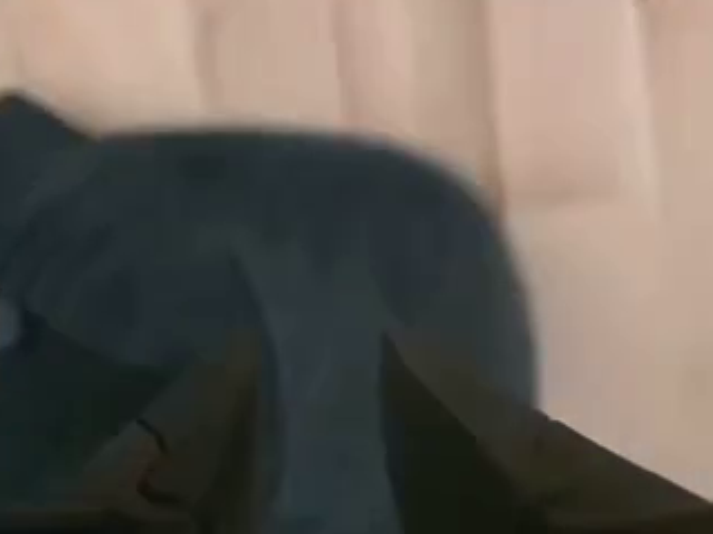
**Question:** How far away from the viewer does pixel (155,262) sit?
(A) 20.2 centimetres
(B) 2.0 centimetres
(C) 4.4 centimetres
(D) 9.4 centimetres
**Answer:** (A)

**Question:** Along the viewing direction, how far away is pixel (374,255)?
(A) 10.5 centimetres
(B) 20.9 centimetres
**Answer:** (B)

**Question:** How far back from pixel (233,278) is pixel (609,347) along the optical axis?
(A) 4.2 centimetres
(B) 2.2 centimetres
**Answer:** (A)

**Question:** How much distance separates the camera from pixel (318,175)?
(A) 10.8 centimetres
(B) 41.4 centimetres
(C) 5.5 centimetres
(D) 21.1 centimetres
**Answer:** (D)

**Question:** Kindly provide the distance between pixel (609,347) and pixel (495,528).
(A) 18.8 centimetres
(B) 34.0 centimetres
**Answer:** (A)

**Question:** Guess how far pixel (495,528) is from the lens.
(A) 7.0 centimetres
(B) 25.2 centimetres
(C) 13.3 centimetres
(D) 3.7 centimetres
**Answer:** (A)

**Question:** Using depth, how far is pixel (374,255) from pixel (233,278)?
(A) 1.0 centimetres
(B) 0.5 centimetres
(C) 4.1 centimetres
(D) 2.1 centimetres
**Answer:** (C)

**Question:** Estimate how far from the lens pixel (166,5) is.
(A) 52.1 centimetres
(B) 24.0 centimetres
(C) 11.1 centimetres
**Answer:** (B)

